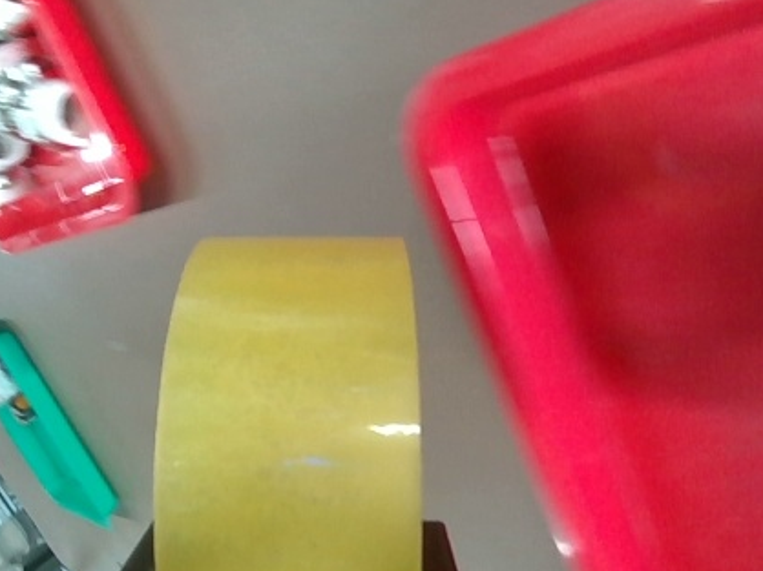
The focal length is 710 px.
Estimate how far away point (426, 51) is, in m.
0.277
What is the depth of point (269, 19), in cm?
32.6
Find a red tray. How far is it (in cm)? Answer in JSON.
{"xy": [676, 176], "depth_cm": 23.5}
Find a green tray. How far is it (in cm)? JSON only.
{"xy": [75, 473], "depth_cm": 97.4}
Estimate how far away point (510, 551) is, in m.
0.415
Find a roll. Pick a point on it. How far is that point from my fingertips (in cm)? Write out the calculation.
Where the fingertips would meet: pixel (303, 559), depth ~ 16.4 cm
Roll: pixel (285, 446), depth ~ 13.0 cm
Ahead = object depth - fingertip depth = 13.0 - 16.4 = -3.4 cm
Right of the fingertips ~ -0.1 cm
Down from the fingertips ~ -3.3 cm
Straight-line distance = sqrt(ahead**2 + right**2 + down**2) = sqrt((-3.4)**2 + (-0.1)**2 + (-3.3)**2) = 4.7 cm
